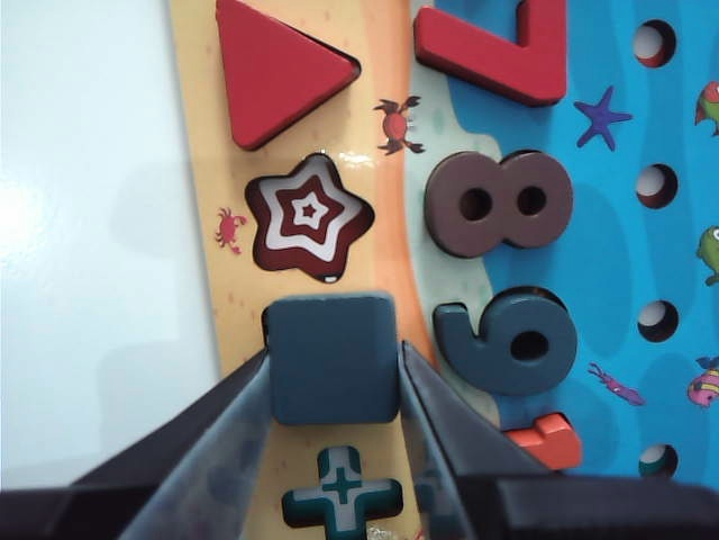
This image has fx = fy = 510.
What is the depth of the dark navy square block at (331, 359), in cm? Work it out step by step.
Physical size ≈ 3.1 cm
Edges: (269, 362), (397, 356)
Apparent size = √((397 - 269)² + (362 - 356)²) = 128 px
Depth = focal length × physical size / apparent size = 510 × 3.1 / 128 = 12.4 cm
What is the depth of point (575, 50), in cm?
13.2
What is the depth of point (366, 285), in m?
0.137
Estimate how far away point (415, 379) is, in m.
0.102
